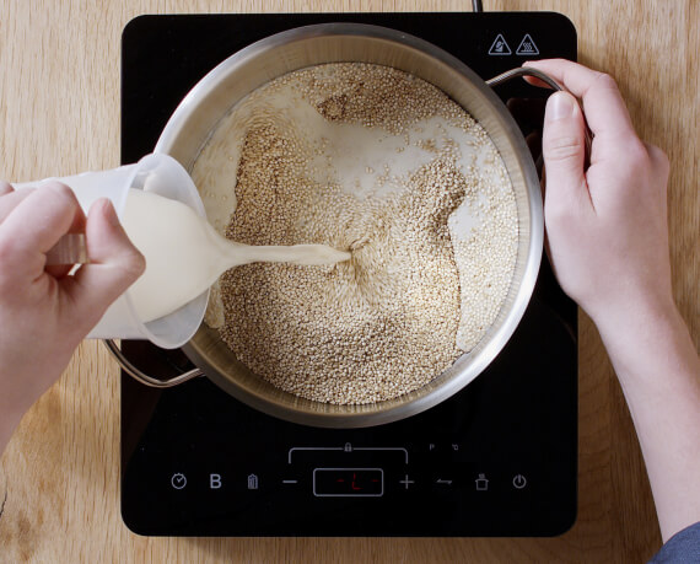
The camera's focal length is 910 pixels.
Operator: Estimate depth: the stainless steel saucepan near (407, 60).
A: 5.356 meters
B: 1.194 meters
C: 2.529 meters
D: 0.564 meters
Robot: D
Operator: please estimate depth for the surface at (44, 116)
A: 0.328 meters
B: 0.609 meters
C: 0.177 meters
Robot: B
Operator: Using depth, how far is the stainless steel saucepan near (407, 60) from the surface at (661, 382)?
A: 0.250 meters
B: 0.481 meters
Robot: A
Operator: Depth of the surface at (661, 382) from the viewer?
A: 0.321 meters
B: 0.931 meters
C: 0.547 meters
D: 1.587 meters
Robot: C
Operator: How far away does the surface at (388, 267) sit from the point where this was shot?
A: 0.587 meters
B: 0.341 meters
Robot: A
